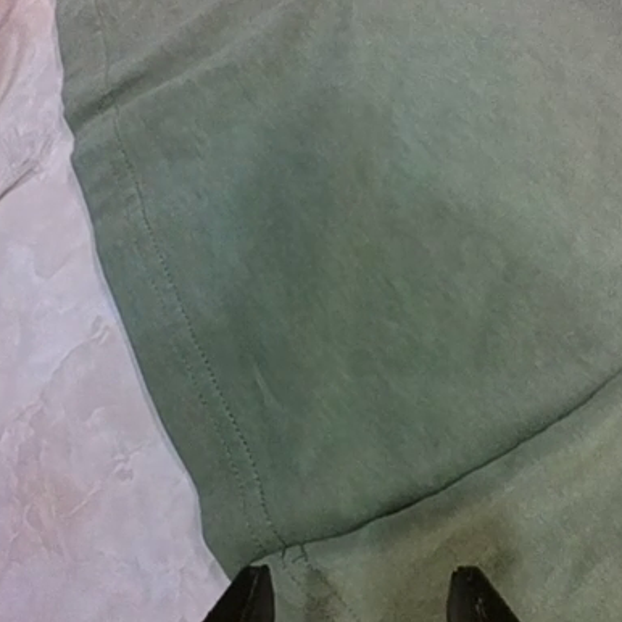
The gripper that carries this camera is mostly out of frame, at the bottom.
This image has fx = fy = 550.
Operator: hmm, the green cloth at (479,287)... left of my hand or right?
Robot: right
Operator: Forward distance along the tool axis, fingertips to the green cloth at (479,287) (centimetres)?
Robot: 9.0 cm
